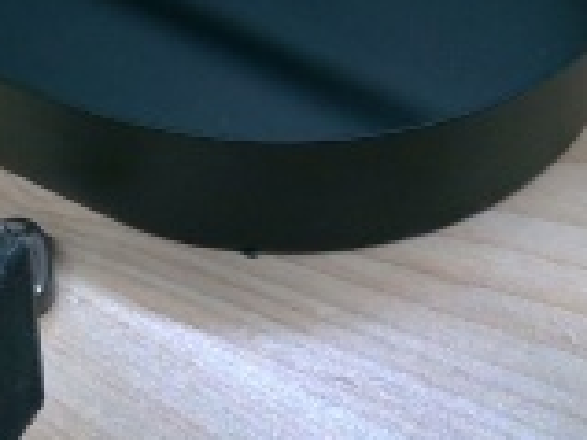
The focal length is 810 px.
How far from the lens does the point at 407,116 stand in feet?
0.57

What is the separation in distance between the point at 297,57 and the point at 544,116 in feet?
0.21

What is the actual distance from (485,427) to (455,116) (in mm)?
51

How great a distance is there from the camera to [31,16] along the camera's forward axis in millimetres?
200

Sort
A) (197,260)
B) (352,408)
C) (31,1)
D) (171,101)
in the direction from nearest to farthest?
(352,408)
(197,260)
(171,101)
(31,1)

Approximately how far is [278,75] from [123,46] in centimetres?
3.9

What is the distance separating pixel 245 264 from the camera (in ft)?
0.50

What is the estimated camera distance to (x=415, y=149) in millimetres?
134

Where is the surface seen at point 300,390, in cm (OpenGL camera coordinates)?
(0.1, -2.9, -13.5)

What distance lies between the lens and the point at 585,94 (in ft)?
0.51

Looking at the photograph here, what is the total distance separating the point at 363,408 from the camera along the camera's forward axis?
132 millimetres

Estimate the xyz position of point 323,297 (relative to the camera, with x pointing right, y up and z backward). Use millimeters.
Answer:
(5, -14, -146)

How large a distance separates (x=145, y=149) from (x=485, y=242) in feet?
0.22

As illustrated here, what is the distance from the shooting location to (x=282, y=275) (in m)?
0.15

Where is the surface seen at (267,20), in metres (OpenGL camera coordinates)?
(-0.006, 0.048, -0.195)

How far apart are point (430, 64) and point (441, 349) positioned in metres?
0.07

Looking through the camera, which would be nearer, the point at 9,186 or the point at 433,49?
the point at 9,186

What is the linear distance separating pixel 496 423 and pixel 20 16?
14.8cm

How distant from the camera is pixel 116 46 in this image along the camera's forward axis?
0.19m

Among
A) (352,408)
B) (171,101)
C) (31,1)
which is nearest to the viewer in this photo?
(352,408)

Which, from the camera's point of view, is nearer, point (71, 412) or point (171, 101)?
point (71, 412)

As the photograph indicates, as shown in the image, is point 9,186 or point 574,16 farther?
point 574,16

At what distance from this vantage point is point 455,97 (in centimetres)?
17.7
